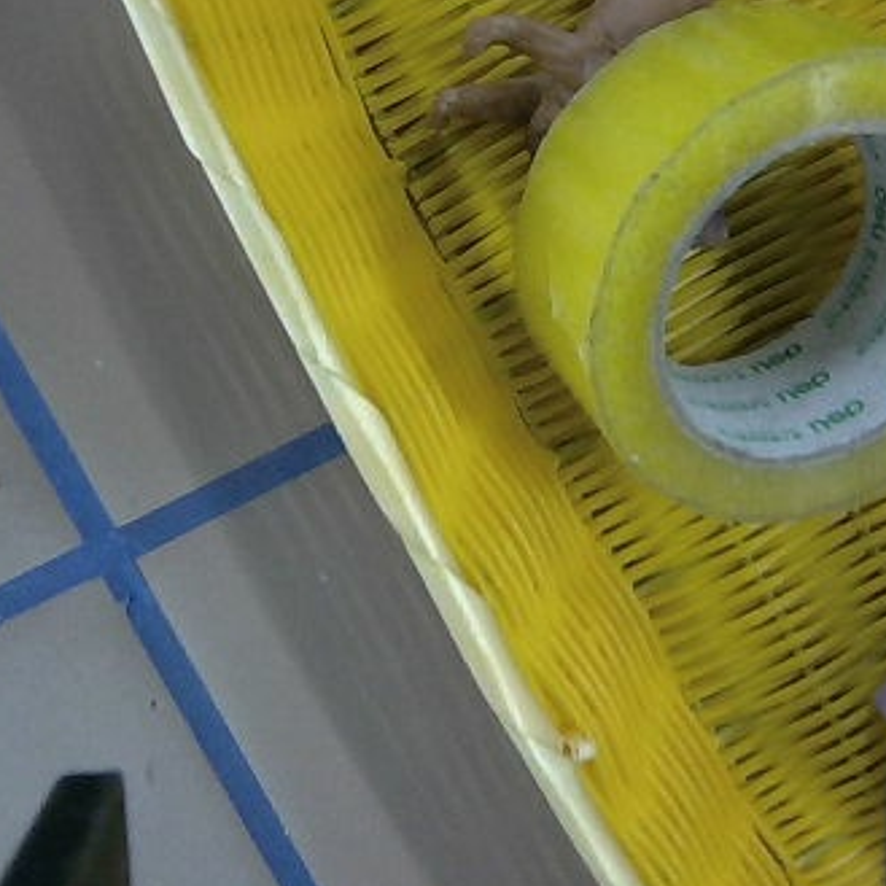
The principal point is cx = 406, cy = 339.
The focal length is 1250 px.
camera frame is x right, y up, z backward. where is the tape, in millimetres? 94, -21, -299
